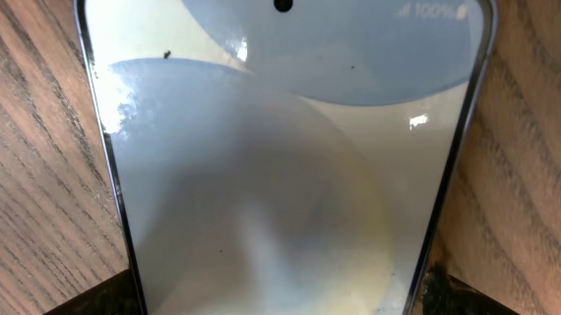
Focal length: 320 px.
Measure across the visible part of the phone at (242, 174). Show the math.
Physical size ~ 8.4 cm
Edge pixels: (110, 174), (451, 174)
Apparent size = 451 - 110 = 341 px
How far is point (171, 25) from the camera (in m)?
0.064
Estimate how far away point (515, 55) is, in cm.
6.7
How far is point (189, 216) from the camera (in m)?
0.084
